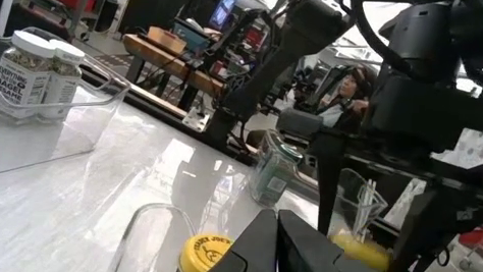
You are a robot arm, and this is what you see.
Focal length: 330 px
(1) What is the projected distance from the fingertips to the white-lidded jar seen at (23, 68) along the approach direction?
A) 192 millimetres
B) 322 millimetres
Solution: B) 322 millimetres
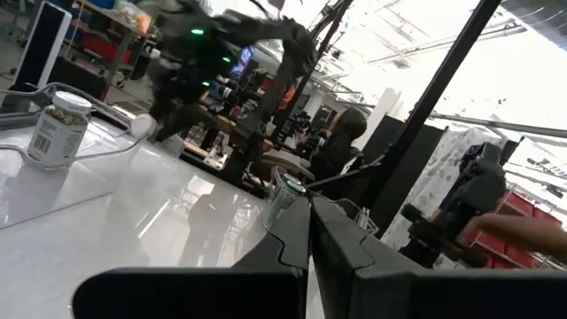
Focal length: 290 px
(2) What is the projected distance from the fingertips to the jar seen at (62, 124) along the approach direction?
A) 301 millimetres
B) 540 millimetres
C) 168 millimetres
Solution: A) 301 millimetres
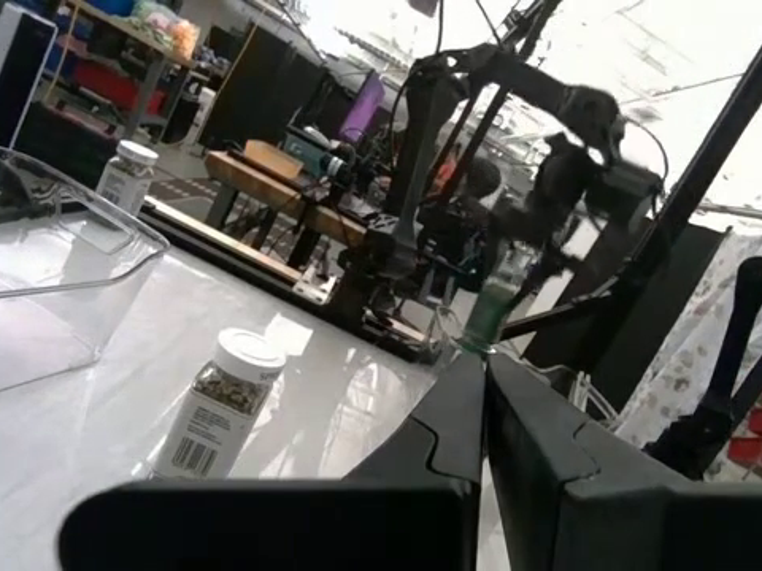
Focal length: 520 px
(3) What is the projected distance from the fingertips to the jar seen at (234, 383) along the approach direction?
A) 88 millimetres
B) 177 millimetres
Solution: B) 177 millimetres
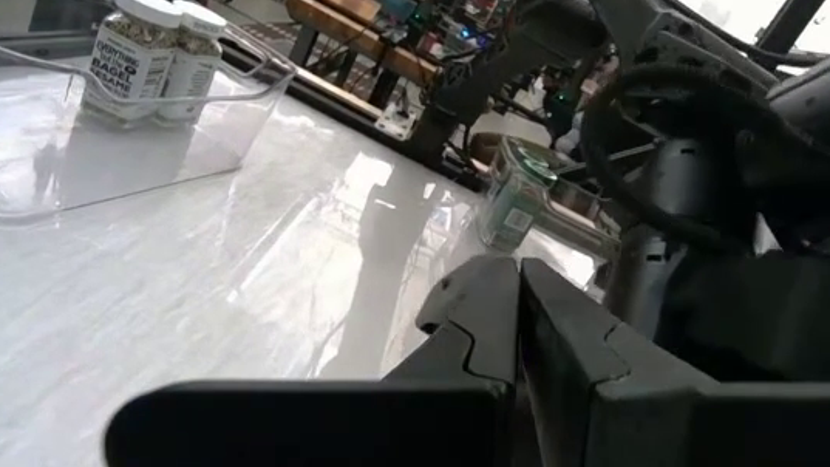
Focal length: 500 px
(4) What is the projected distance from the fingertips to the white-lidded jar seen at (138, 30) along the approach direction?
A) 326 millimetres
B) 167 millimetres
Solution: A) 326 millimetres
